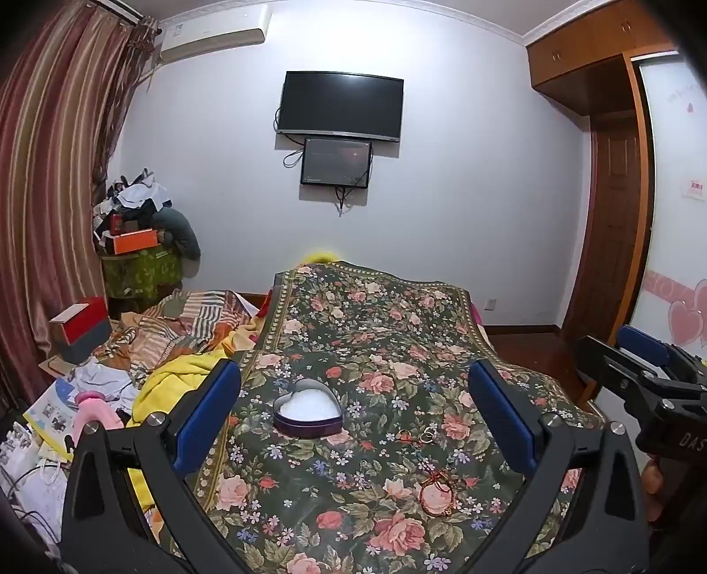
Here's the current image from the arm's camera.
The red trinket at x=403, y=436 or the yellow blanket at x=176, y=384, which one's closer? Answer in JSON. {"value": "red trinket"}
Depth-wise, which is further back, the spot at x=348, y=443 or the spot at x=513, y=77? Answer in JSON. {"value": "spot at x=513, y=77"}
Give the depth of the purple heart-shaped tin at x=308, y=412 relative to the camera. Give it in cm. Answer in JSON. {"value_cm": 35.7}
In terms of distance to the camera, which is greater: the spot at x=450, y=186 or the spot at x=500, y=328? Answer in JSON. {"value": "spot at x=500, y=328"}
